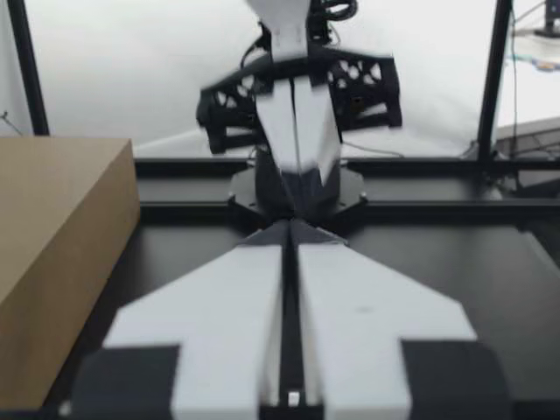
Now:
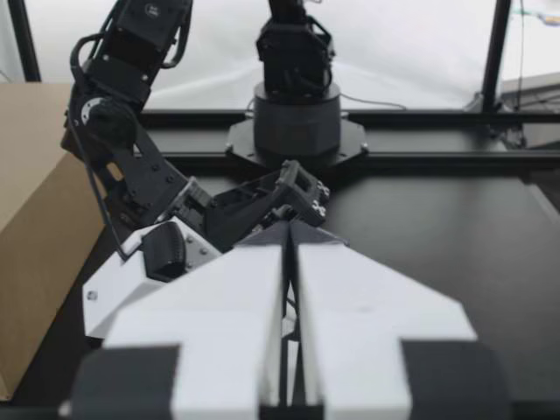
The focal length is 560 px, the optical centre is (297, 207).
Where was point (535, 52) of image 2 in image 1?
[529, 98]
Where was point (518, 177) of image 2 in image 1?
[513, 225]
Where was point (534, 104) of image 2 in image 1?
[529, 152]
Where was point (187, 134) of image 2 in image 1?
[190, 183]
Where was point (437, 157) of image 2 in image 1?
[435, 206]
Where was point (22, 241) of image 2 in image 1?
[30, 297]
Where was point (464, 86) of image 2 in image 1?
[460, 134]
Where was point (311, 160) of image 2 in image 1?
[311, 210]
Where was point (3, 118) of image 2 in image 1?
[13, 174]
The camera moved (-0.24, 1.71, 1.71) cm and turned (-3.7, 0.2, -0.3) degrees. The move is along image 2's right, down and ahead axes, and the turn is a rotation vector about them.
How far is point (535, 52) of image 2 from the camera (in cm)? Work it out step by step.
Same point in image 1: (529, 98)
Lens distortion: small
Corrected for the turn = (529, 98) rotated by (3.7, -0.2, 0.3) degrees = (531, 61)
Parallax in y = 61 - 52 = 9 px, too small to triangulate
Estimated depth ≈ 120.4 cm
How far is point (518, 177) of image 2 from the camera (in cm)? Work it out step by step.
Same point in image 1: (513, 225)
Lens distortion: small
Corrected for the turn = (513, 225) rotated by (3.7, -0.2, 0.3) degrees = (511, 190)
Parallax in y = 190 - 177 = 13 px
Pixels from centre = 190 - 207 = -17 px
Depth = (focal length × move down - pixels from centre × move ahead) / parallax = (560 × 1.71 - (-17) × 1.71) / 13 = (957.6 - (-29.07)) / 13 = 986.67 / 13 = 75.9 cm
